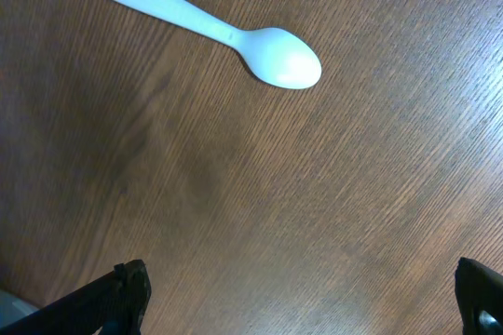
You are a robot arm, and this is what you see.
In the photo, the white handle seen at (207, 23) is found to the left of the gripper.
The forward offset of the white spoon seen at (279, 57) from the gripper's fingertips along the tool axis is 5 in.
Along its own axes, the gripper should go toward the white spoon seen at (279, 57) by 0 in to the left and 2 in up.
In the gripper frame, the white handle seen at (207, 23)'s up/down displacement from the approach line is 3 in up.
